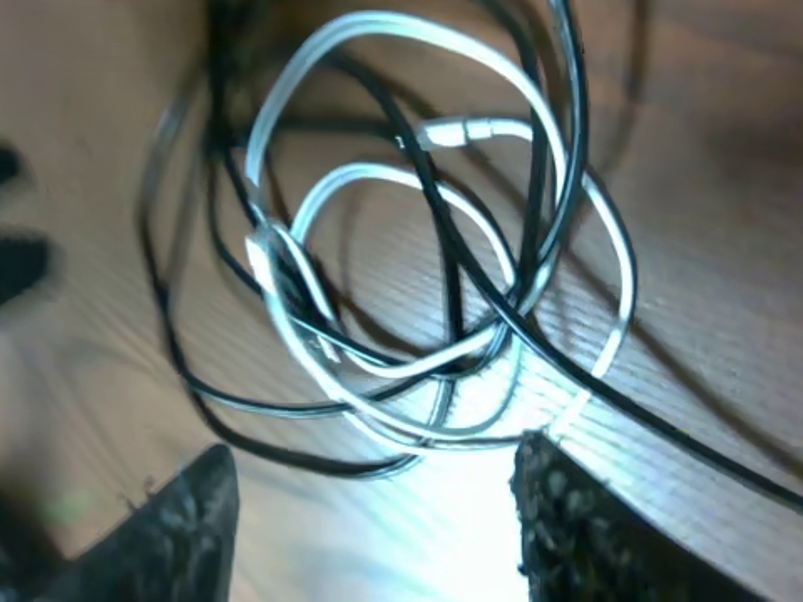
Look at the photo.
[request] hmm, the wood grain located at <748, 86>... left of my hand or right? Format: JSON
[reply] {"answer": "right"}
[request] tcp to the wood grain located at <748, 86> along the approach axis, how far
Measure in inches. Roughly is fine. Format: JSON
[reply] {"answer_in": 3}
